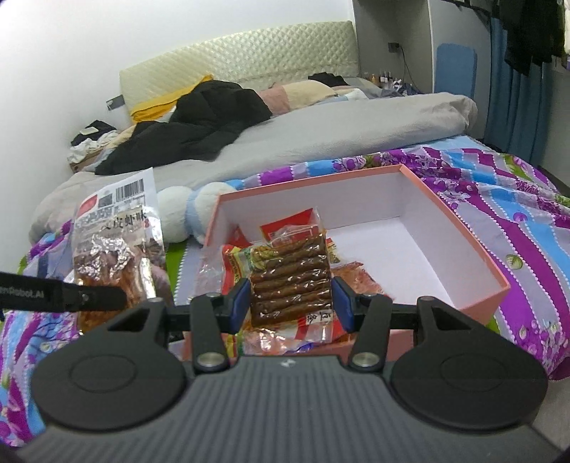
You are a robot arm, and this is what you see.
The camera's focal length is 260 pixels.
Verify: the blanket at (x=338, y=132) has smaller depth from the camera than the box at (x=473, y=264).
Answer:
no
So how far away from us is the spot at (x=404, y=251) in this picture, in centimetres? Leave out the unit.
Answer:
43.3
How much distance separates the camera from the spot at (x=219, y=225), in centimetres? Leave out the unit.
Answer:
42.8
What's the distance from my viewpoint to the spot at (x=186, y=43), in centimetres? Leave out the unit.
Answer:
155.6
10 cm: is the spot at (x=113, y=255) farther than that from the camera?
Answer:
yes
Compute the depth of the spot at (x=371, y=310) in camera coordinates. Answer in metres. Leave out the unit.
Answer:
0.083
